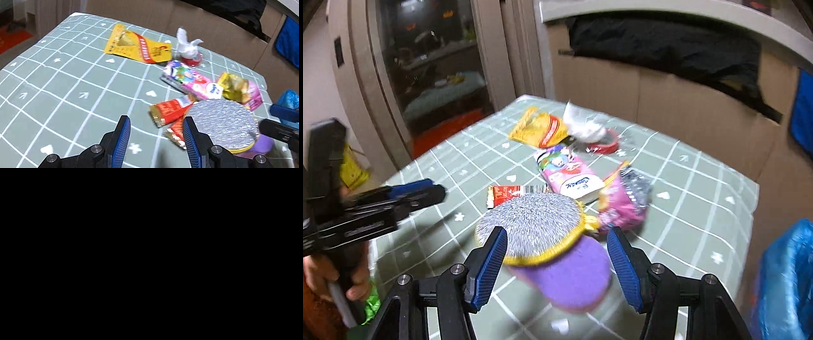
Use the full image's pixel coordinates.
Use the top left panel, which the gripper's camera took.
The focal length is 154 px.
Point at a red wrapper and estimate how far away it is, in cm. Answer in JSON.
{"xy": [170, 113], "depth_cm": 20.6}
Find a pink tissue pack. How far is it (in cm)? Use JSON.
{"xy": [190, 80], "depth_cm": 26.1}
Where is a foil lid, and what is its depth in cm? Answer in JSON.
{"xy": [225, 126], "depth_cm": 17.0}
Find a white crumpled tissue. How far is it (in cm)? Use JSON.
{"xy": [187, 48], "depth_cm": 30.5}
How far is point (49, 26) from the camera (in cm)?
61.4
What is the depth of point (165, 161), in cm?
16.2
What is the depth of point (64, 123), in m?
0.162
